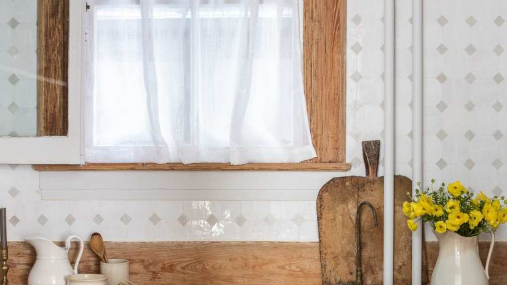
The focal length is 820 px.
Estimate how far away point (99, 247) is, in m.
2.861
